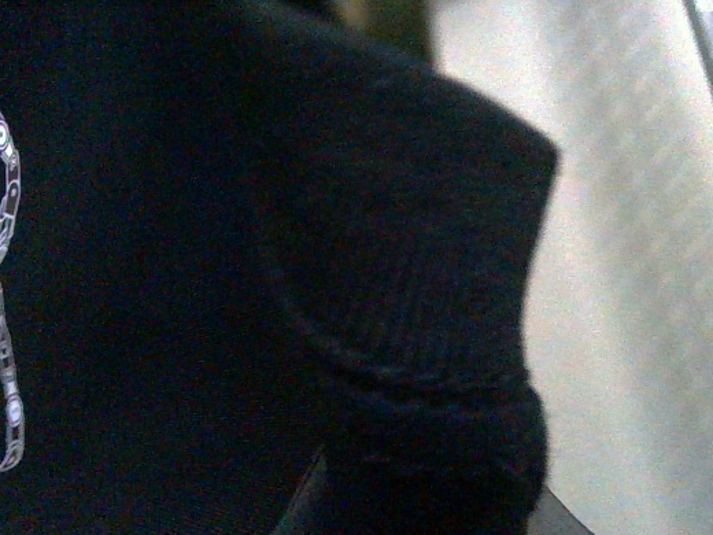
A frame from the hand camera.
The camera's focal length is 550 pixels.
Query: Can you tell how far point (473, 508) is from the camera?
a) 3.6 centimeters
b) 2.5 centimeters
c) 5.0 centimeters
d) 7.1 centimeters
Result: d
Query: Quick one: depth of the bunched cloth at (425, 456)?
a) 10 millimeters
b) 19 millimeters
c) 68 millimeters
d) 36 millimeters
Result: c
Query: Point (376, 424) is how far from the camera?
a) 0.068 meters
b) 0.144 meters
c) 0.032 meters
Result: a
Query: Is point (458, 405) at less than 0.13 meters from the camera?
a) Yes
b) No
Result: a
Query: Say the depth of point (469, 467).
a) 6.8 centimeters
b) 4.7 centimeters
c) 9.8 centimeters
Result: a
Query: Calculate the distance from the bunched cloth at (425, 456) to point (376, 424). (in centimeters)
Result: 0.7 centimeters
